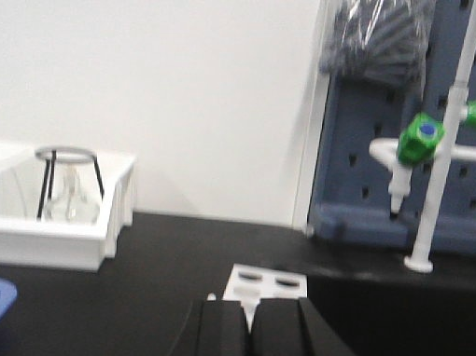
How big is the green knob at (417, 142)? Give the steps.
Physical size ~ 5.8 cm
Opposite edges: (404, 164), (432, 118)
Apparent size = sqrt((432 - 404)**2 + (164 - 118)**2) = 54 px
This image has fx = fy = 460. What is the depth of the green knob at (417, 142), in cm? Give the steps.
Depth = focal length * physical size / apparent size = 460 * 5.8 / 54 = 49.4 cm
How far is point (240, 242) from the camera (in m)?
0.765
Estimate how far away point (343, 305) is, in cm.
69.7
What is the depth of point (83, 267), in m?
0.605
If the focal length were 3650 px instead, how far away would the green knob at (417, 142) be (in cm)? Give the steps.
Depth = focal length * physical size / apparent size = 3650 * 5.8 / 54 = 392.0 cm
